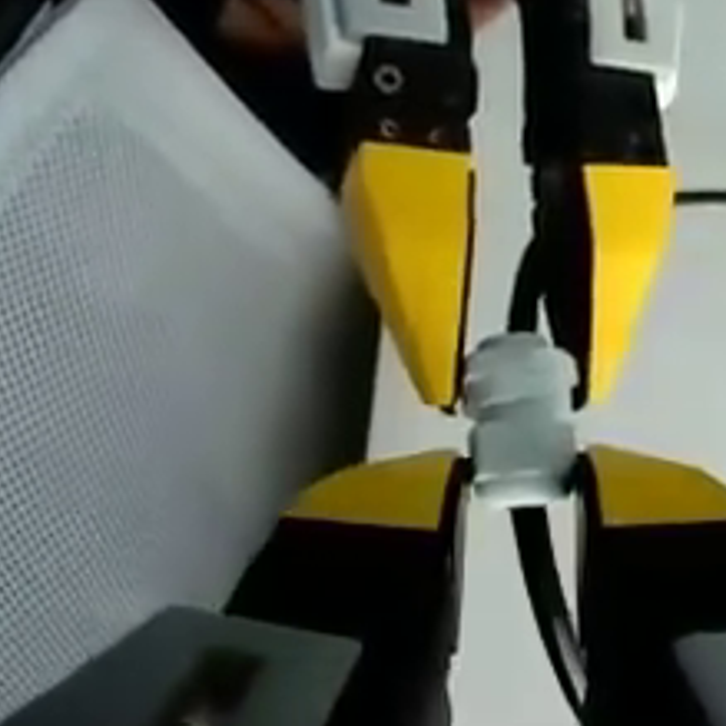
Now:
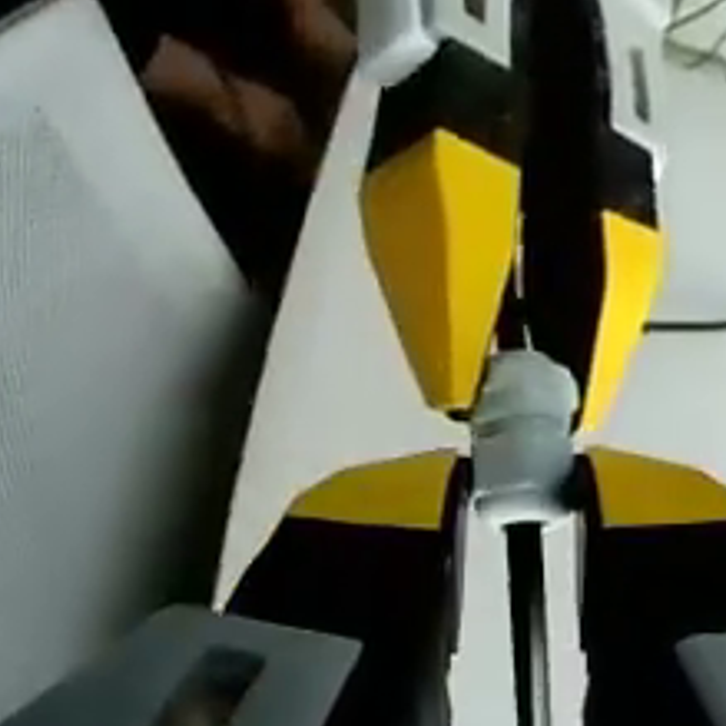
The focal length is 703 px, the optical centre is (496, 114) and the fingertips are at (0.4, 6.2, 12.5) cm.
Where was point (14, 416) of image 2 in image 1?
[132, 396]
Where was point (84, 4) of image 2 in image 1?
out of view
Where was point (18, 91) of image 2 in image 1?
[70, 88]
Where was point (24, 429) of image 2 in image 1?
[145, 406]
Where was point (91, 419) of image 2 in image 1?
[212, 387]
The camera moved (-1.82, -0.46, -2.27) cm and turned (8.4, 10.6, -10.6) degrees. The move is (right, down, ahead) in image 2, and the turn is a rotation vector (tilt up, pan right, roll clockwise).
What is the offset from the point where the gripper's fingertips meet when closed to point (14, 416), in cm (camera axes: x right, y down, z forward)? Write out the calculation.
Match in image 1: (132, 396)
Lens distortion: too large to triangulate
Depth by eye ≈ 21.4 cm
Right of the camera ≈ -19.4 cm
Down from the camera ≈ 12.1 cm
Offset = (right, down, depth) - fingertips = (-19.4, 12.1, 21.4) - (0.4, 6.2, 12.5) = (-19.8, 5.9, 8.9) cm
Between the fingers? no
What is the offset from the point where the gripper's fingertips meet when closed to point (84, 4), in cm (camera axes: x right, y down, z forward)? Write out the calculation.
Match in image 1: out of view, so can't triangulate
Depth by eye ≈ 25.5 cm
Right of the camera ≈ -17.2 cm
Down from the camera ≈ -4.6 cm
Offset = (right, down, depth) - fingertips = (-17.2, -4.6, 25.5) - (0.4, 6.2, 12.5) = (-17.6, -10.8, 13.0) cm
Between the fingers? no
